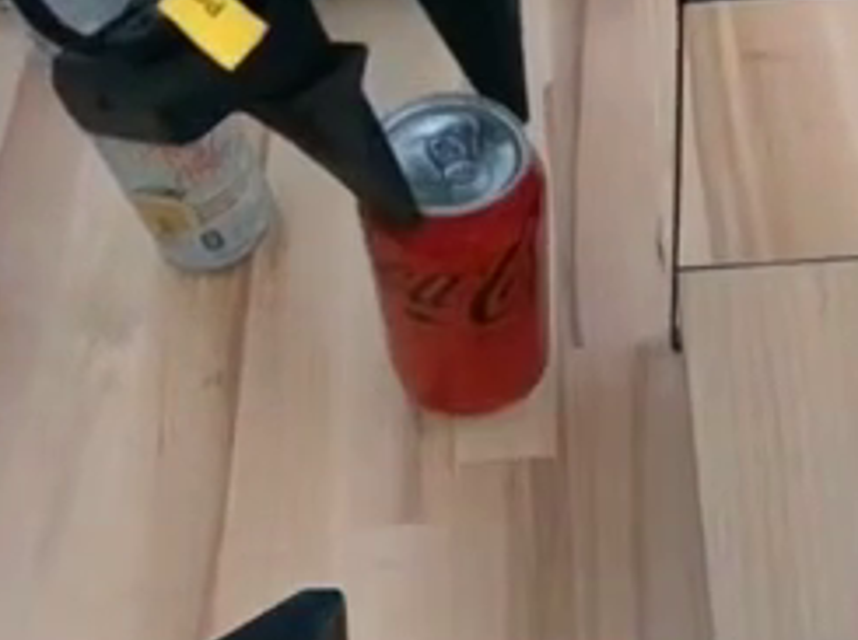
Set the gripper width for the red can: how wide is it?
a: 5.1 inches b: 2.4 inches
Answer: b
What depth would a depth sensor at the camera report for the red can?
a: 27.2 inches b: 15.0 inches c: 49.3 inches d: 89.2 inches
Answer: b
